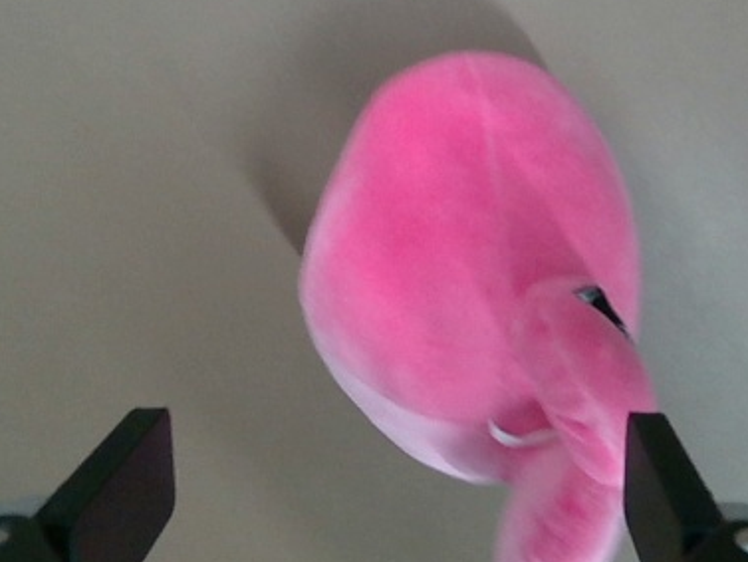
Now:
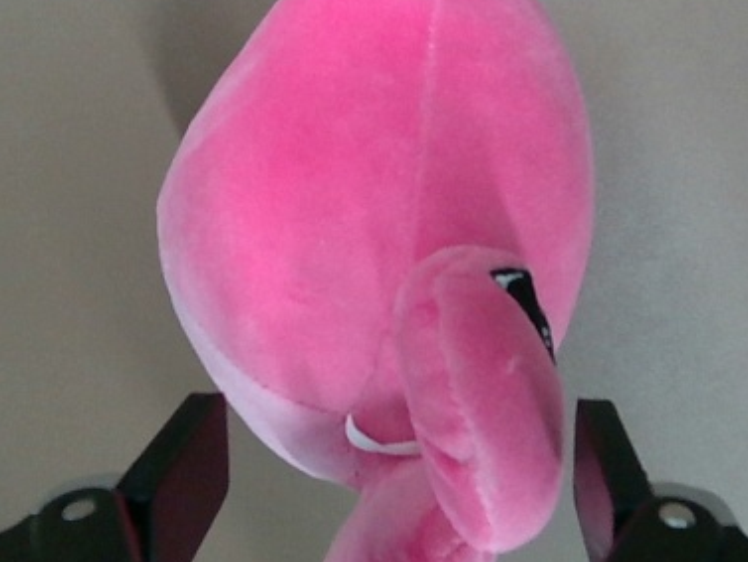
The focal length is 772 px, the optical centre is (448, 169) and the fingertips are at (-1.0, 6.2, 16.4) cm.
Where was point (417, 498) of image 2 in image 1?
[558, 468]
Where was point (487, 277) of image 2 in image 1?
[572, 296]
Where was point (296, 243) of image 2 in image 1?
[426, 304]
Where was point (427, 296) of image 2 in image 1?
[537, 318]
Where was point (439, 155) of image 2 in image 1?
[514, 217]
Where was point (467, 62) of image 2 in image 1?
[517, 143]
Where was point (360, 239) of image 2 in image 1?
[471, 290]
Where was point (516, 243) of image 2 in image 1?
[585, 268]
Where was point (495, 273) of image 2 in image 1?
[576, 292]
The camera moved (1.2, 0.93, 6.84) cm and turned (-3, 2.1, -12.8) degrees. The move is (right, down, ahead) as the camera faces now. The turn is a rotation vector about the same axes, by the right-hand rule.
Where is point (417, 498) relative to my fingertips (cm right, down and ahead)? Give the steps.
Same point in image 1: (558, 468)
Lens distortion: small
Without the rotation = (558, 468) rotated by (3, -2.1, 12.8) degrees = (465, 435)
Shift in y = 435 - 498 = -63 px
Pixels from centre = 435 - 169 = 266 px
Depth = (focal length × move down - pixels from centre × move ahead) / shift = (772 × 0.93 - 266 × 6.84) / (-63) = (717.96 - 1819.44) / (-63) = -1101.48 / (-63) = 17.5 cm
Right of the camera = (x - centre x) × depth / focal length = (417 - 448) × 17.5 / 772 = -0.7 cm
Down from the camera = (y - centre y) × depth / focal length = (498 - 169) × 17.5 / 772 = 7.5 cm
From the fingertips = (right, down, depth) - fingertips = (-0.7, 7.5, 17.5) - (-1.0, 6.2, 16.4) = (0.3, 1.3, 1.1) cm
Between the fingers? maybe
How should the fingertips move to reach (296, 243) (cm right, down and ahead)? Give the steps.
Same point in image 1: (426, 304)
Lens distortion: small
Without the rotation = (426, 304) rotated by (3, -2.1, 12.8) degrees = (373, 252)
Shift in x = 373 - 296 = 77 px
Pixels from centre = 373 - 448 = -75 px
Depth = (focal length × move right - pixels from centre × move ahead) / shift = (772 × 1.2 - (-75) × 6.84) / 77 = (926.4 - (-513)) / 77 = 1439.4 / 77 = 18.7 cm
Right of the camera = (x - centre x) × depth / focal length = (296 - 448) × 18.7 / 772 = -3.7 cm
Down from the camera = (y - centre y) × depth / focal length = (243 - 169) × 18.7 / 772 = 1.8 cm
From the fingertips = (right, down, depth) - fingertips = (-3.7, 1.8, 18.7) - (-1.0, 6.2, 16.4) = (-2.7, -4.4, 2.3) cm
Between the fingers? no
